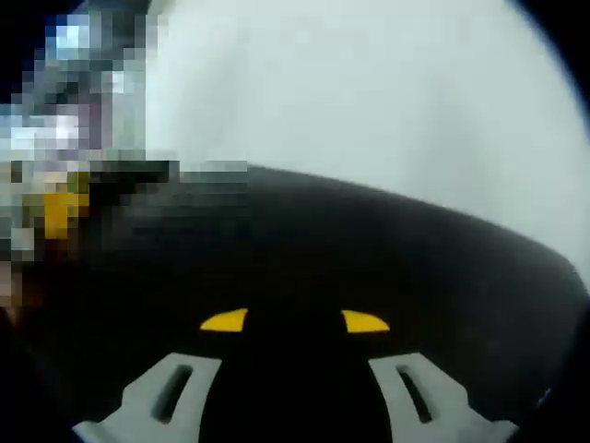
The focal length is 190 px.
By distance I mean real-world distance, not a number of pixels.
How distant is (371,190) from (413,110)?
0.210 meters

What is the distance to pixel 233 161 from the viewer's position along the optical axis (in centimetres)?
66.9

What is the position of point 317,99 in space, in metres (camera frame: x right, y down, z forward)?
(0.055, -0.305, 0.413)

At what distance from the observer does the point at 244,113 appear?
542 millimetres

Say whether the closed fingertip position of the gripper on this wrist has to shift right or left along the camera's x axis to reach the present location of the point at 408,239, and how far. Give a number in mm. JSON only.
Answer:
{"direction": "right", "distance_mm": 131}

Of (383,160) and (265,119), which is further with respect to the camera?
(265,119)

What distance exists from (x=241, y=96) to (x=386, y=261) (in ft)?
2.029

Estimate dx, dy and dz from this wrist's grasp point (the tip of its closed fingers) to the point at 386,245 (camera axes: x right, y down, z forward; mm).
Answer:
(88, -30, 68)

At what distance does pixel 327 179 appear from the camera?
1.561 feet

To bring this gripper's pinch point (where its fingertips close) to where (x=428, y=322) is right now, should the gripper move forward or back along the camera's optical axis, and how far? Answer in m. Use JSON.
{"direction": "back", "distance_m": 0.022}

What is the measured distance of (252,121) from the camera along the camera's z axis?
54.5cm

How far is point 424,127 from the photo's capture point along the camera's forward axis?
30.6 centimetres

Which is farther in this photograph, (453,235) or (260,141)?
(260,141)

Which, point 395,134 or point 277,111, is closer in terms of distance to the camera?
point 395,134

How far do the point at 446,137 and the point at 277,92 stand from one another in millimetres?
442

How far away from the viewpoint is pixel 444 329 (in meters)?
0.097

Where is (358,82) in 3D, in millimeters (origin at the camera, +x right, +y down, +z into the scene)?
(142, -316, 342)

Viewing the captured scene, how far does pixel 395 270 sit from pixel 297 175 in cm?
39.8

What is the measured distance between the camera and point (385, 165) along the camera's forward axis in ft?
1.294

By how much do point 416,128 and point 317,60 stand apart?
0.289 metres

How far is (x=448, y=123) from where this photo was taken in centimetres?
26.8

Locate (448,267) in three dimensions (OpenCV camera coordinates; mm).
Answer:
(169, 50, 162)

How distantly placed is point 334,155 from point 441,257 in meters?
0.356

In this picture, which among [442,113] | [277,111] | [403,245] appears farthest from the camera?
[277,111]

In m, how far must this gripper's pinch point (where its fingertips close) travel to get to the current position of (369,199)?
0.272

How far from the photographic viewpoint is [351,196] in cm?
36.2

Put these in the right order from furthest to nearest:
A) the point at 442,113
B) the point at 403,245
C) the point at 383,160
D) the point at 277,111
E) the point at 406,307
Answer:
the point at 277,111 → the point at 383,160 → the point at 442,113 → the point at 403,245 → the point at 406,307
